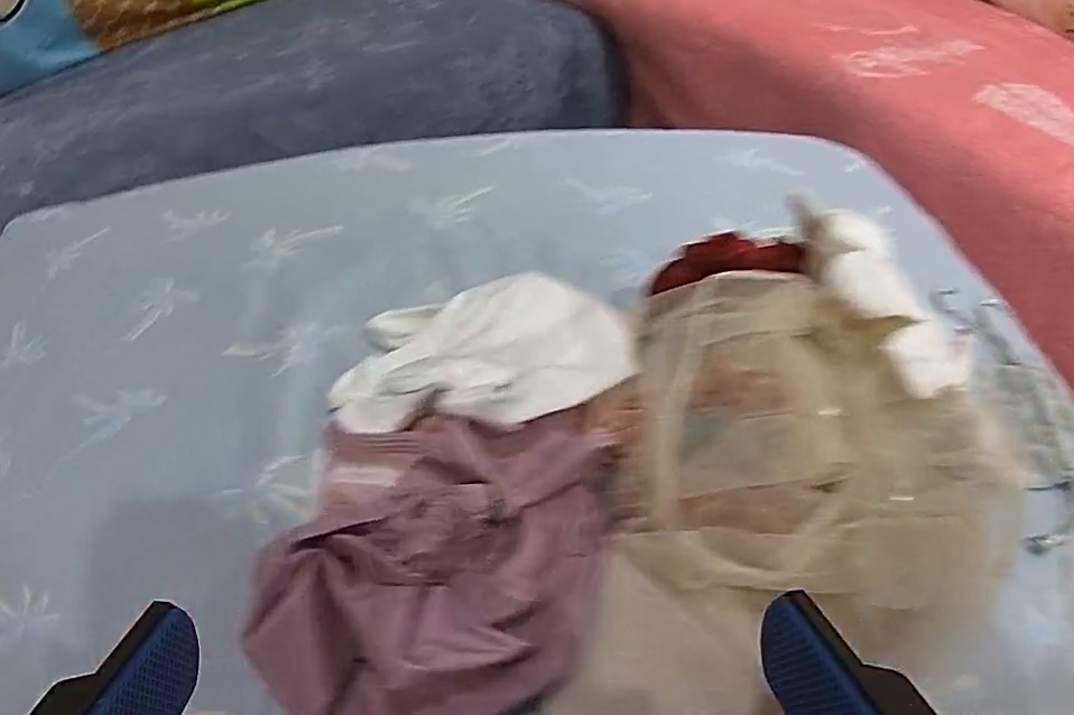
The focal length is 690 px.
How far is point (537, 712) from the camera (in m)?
0.193
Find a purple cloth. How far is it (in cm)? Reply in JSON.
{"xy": [431, 603], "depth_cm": 18.2}
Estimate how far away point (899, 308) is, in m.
0.196
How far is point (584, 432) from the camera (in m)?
0.224
